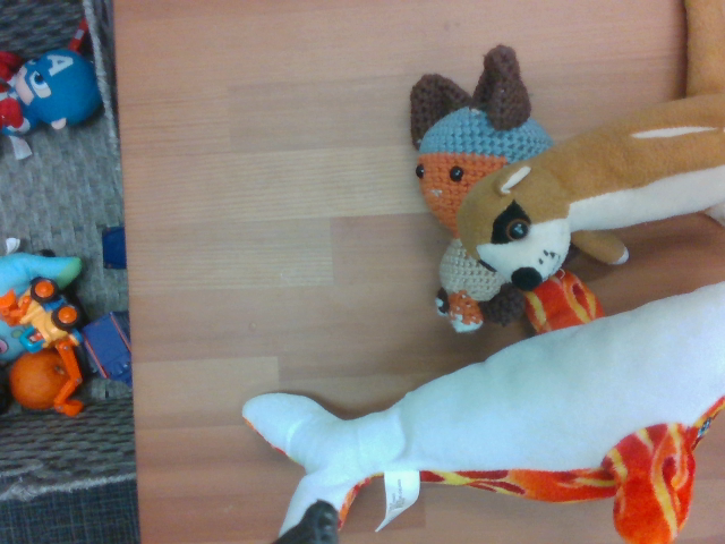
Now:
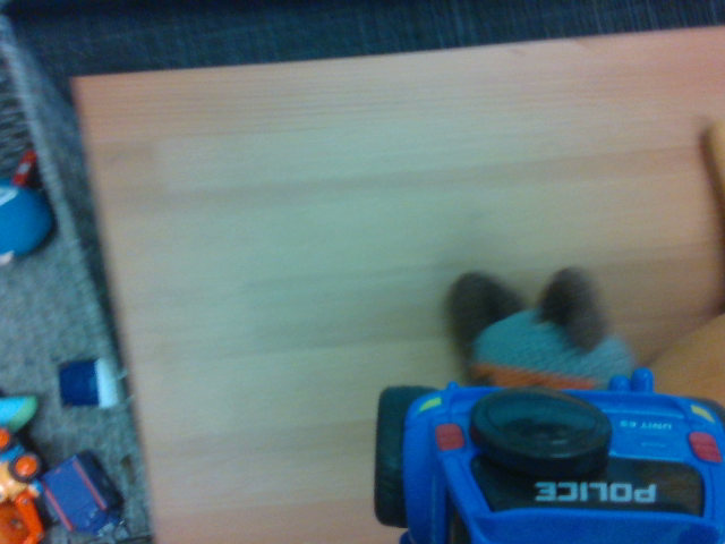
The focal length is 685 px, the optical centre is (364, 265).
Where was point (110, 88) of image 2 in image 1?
out of view
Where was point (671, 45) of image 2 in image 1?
out of view
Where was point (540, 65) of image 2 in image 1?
out of view
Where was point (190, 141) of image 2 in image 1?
out of view
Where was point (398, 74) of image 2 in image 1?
out of view
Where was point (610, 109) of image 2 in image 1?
out of view
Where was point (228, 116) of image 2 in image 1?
out of view
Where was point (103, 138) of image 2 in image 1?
out of view
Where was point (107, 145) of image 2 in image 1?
out of view
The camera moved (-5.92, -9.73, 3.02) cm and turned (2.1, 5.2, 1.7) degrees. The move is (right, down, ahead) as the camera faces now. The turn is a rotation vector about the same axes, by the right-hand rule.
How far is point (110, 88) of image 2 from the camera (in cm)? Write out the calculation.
In image 1: out of view, so can't triangulate
Depth: about 37.1 cm
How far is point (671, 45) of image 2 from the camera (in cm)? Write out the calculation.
In image 1: out of view, so can't triangulate
Depth: about 39.1 cm
